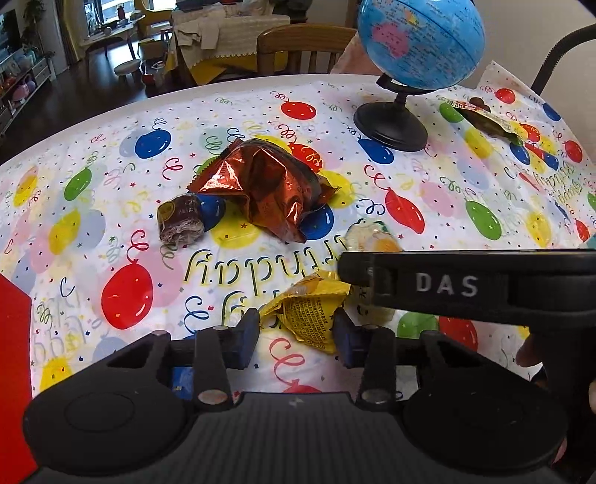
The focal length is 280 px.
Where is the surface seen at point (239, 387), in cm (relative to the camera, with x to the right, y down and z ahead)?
(-3.3, 8.3, 14.9)

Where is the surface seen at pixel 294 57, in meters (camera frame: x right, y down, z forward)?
(-0.006, -1.263, 1.532)

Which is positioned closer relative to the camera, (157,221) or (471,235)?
(157,221)

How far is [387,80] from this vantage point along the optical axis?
249mm

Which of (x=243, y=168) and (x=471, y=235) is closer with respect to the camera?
(x=243, y=168)

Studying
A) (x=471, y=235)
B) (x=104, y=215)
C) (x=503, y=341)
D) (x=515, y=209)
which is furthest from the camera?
(x=515, y=209)

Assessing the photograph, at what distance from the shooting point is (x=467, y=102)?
1.326 ft

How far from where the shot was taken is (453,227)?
23.1cm

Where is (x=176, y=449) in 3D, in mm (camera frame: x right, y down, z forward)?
(-24, 40, 41)

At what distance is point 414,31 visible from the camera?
6.49 inches

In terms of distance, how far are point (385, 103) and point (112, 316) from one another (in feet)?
1.19

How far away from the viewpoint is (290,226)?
0.577 ft

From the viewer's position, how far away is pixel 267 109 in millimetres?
307

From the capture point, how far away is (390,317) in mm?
174

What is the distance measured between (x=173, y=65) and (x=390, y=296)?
193.2 cm

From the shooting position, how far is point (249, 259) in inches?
7.71

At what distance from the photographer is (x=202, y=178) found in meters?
0.18

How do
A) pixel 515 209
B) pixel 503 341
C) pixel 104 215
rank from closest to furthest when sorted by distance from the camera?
pixel 503 341 → pixel 104 215 → pixel 515 209

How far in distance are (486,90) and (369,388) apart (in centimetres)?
62.3

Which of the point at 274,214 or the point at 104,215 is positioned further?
the point at 104,215

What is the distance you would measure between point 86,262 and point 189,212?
10.3cm

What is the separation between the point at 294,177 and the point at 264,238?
0.173ft

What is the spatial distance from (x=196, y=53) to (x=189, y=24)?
0.671 ft
